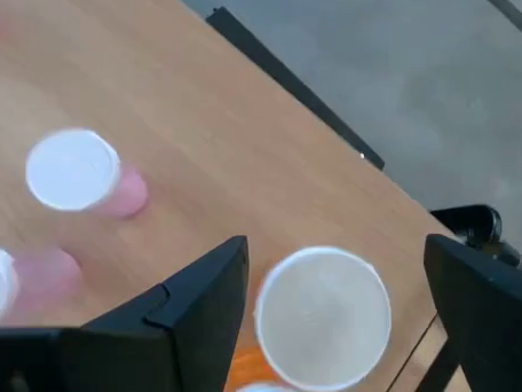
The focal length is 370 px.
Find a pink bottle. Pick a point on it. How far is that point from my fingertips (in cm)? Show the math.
Where the fingertips would meet: at (344, 249), depth ~ 10.9 cm
Pink bottle: at (79, 179), depth ~ 11.6 cm
Ahead = object depth - fingertip depth = 11.6 - 10.9 = 0.7 cm
Right of the fingertips ~ -8.3 cm
Down from the fingertips ~ -2.1 cm
Distance = sqrt(ahead**2 + right**2 + down**2) = sqrt(0.7**2 + (-8.3)**2 + (-2.1)**2) = 8.6 cm
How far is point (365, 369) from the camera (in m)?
0.120
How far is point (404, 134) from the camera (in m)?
1.321
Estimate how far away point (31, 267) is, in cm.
16.3
